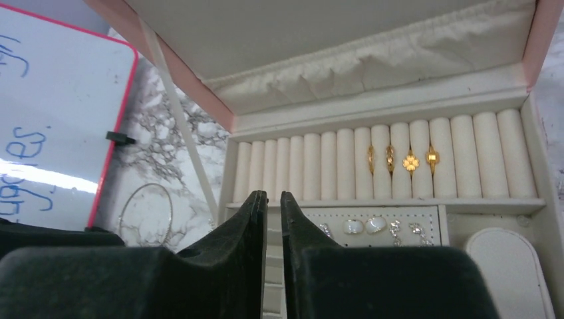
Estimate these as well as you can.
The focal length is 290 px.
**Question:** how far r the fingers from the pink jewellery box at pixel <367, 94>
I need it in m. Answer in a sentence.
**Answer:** The distance separating the pink jewellery box at pixel <367, 94> from the fingertips is 0.119m.

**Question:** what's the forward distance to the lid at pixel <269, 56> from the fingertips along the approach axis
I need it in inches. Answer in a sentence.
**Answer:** In the gripper's forward direction, the gap from the tips to the lid at pixel <269, 56> measures 4.2in.

